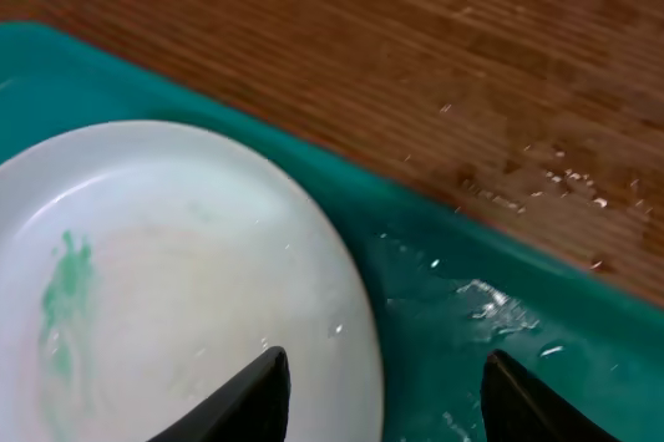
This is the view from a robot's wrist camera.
Where does the wet tray at [587, 362] sit laterally compared with the fingertips? In millimetres, please. Answer: right: 71 millimeters
Project the fingertip-to-light blue plate at [177, 286] vector onto the approach axis: how long is it? In millimetres, please. Answer: 55 millimeters
Could you tell me how far to the left or right the light blue plate at [177, 286] is from the fingers? In millimetres, please. Answer: left: 78 millimeters
What is the remaining forward travel for the fingers to reach the wet tray at [587, 362]? In millimetres, please. Answer: 36 millimeters
